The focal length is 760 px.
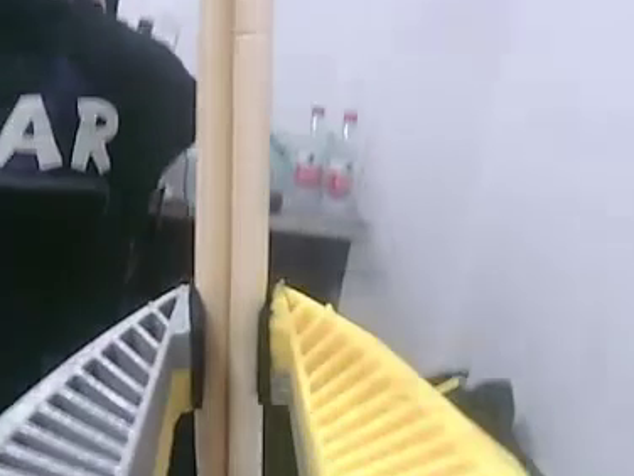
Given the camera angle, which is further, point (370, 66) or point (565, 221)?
point (370, 66)

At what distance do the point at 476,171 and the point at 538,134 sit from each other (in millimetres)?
188

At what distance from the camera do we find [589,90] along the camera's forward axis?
48.65 inches

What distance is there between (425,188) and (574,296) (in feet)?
1.719

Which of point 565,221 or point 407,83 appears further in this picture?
point 407,83

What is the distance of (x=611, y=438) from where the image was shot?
1125mm

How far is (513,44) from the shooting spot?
1434 millimetres

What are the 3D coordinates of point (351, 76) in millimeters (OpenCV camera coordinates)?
(92, -428, 2013)

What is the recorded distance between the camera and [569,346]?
122.4 cm

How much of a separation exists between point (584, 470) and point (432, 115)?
31.73 inches

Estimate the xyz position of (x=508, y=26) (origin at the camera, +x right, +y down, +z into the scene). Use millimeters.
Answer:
(367, -405, 1458)

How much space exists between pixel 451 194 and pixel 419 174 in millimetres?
149

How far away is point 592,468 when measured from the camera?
3.785ft

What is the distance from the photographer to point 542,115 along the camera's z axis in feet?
4.385

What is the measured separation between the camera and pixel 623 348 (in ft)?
3.664

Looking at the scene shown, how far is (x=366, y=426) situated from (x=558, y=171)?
125.5 centimetres

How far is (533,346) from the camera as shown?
1.300m

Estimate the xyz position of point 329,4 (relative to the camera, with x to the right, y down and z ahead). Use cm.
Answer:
(3.5, -63.0, 203.0)

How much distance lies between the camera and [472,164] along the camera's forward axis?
59.96 inches

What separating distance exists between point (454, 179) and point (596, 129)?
40.2cm
